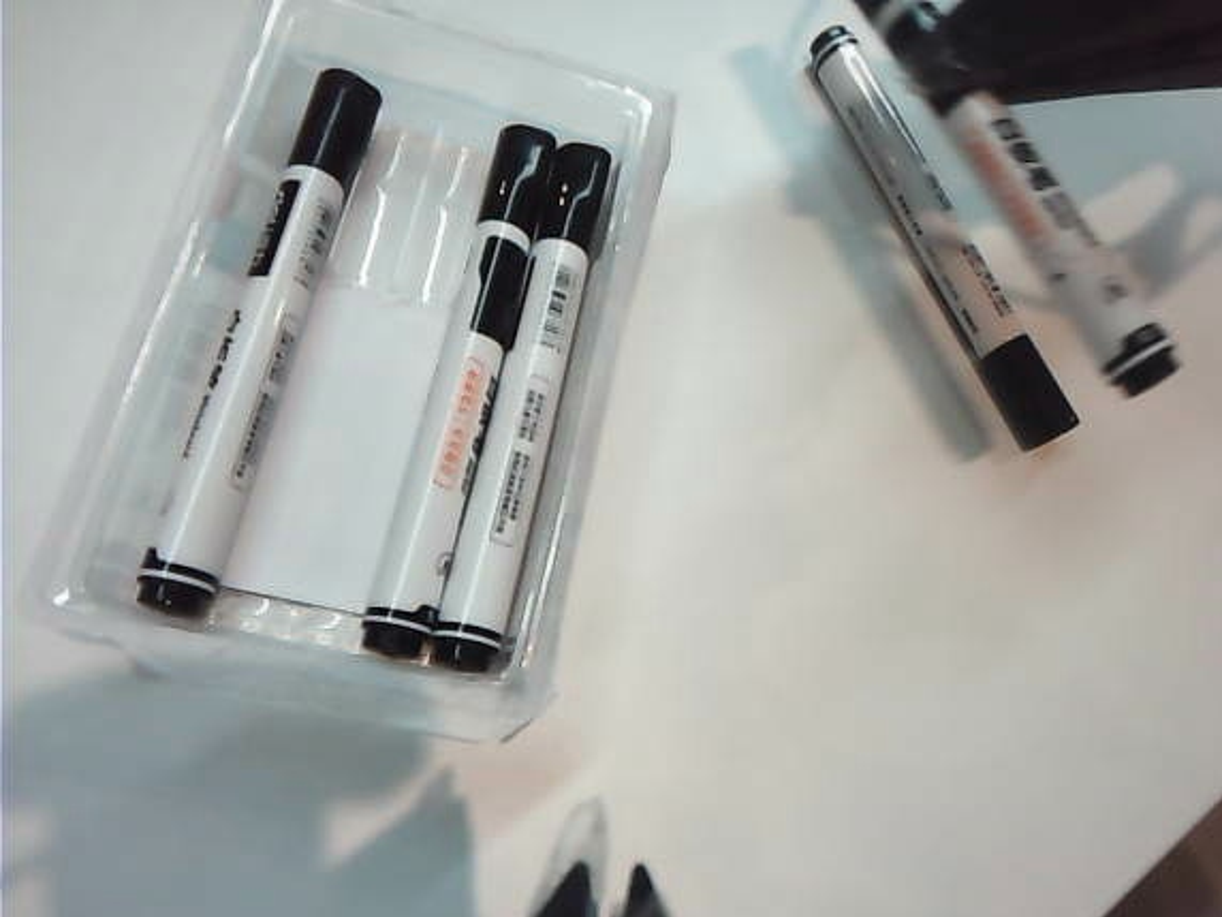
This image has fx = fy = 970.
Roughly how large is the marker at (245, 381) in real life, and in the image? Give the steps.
True span ~ 14.3 cm
Edges: (168, 613), (349, 74)
Span in the image = sqrt((349 - 168)**2 + (613 - 74)**2) = 569 px
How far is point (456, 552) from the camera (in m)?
0.23
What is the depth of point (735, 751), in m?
0.24
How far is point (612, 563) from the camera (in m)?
0.25
